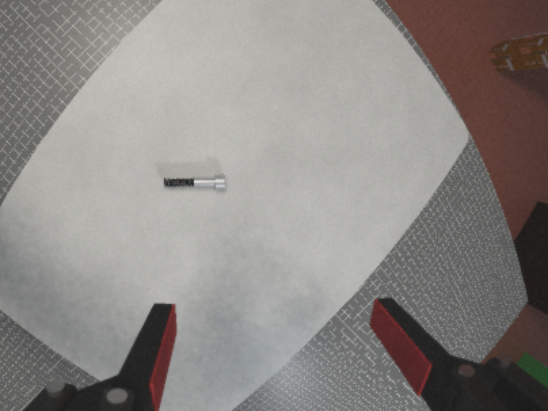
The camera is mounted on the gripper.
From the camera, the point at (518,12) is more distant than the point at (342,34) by 96.4cm.
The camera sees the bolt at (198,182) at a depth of 30.5cm.
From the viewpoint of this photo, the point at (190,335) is 34.8cm away.
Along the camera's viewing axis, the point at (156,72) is 28.4cm out.
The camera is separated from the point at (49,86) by 25.5cm.
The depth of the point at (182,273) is 33.1cm.
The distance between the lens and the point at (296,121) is 33.3cm.
